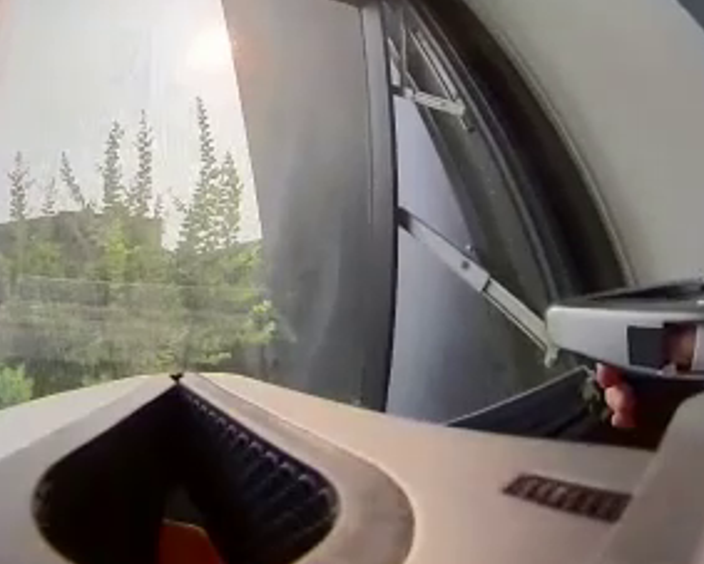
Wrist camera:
[request] depth of the spot at (95,11)
No need to be exact.
[reply] about 0.35 metres
[request] Can you measure the spot at (113,267) to the spot at (95,11)? No need to be exact.
[reply] about 0.38 metres
[request] How far is the spot at (329,137) located from the spot at (155,336)? No need to be exact.
[reply] about 0.43 metres
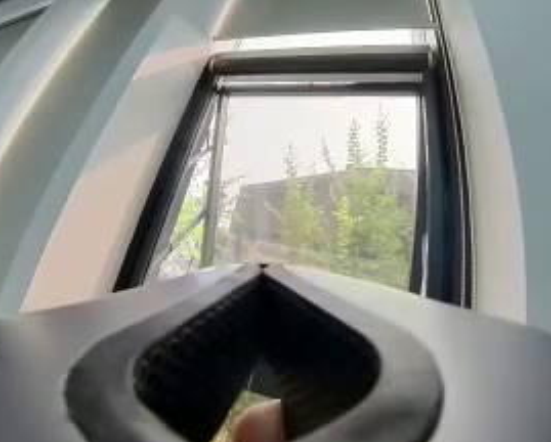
[request] depth of the spot at (19,299)
No need to be exact.
[reply] about 0.51 metres
[request] Can you measure the spot at (324,162) to the spot at (445,189)? No need to be exact.
[reply] about 0.40 metres
[request] How far is the spot at (435,297) located from the spot at (19,299)? No need to be exact.
[reply] about 0.78 metres
